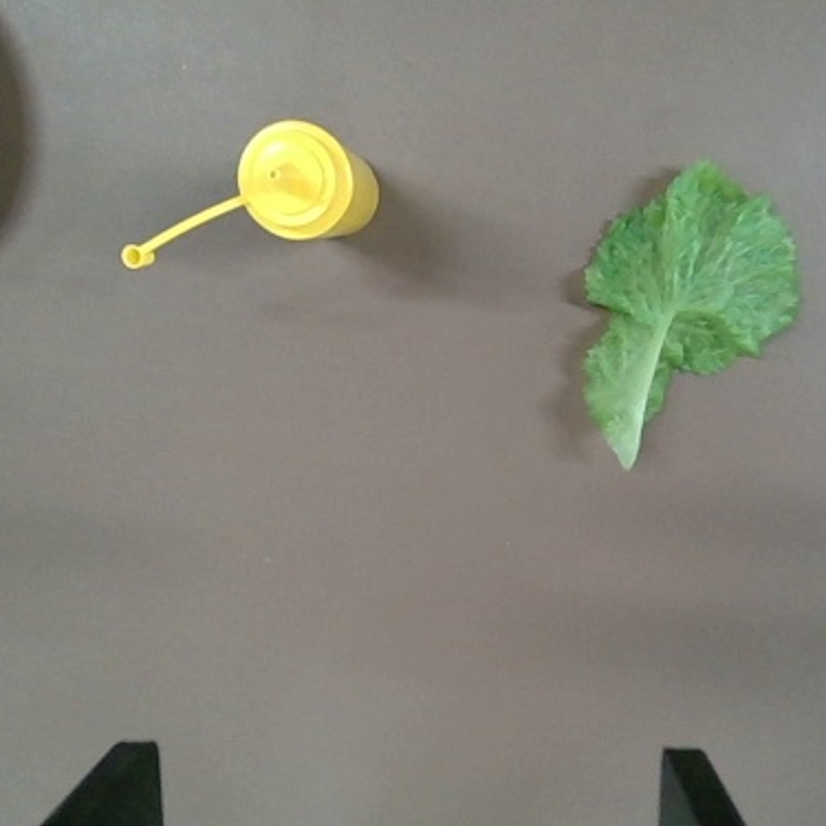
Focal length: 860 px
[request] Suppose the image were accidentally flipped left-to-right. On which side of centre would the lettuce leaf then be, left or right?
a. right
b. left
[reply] b
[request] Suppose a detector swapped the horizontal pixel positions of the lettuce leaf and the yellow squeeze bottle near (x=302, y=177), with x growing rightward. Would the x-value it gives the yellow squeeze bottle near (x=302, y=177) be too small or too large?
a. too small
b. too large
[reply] b
